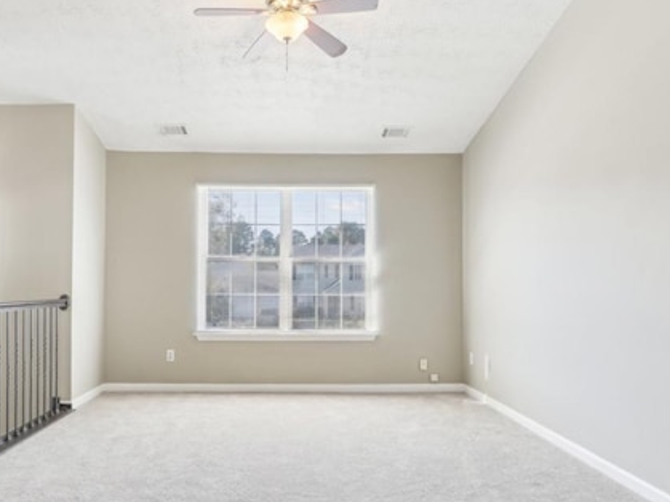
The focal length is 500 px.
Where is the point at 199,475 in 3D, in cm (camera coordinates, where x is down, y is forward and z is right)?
(121, 258, -73)

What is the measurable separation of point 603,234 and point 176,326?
11.9 ft

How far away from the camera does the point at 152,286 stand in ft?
15.7

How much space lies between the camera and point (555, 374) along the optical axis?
3.41 metres

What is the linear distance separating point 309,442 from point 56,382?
2.17 metres

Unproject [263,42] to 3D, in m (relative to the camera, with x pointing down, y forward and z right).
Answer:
(-1.44, 3.57, -0.51)

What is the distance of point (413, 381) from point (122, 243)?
3.17 m

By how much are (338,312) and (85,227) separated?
99.1 inches

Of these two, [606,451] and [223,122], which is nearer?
[606,451]

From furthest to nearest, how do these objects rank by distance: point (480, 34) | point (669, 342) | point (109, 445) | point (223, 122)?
point (223, 122) > point (480, 34) > point (109, 445) > point (669, 342)

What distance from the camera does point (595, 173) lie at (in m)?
3.09

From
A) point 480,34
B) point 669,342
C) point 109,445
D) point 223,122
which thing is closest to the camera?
point 669,342

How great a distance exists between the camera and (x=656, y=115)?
2616 mm

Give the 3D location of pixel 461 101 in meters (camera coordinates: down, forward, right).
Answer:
(-1.22, 4.39, 1.02)

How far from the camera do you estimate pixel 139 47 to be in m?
3.52

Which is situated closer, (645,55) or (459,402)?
(645,55)

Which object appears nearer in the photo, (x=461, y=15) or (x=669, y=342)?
(x=669, y=342)

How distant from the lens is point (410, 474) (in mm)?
2717

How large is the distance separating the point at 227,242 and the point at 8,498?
3.20 meters

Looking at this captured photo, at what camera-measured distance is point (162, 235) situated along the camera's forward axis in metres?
4.85

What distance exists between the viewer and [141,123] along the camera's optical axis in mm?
4439

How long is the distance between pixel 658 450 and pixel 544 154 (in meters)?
1.99

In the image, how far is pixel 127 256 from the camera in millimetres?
4786
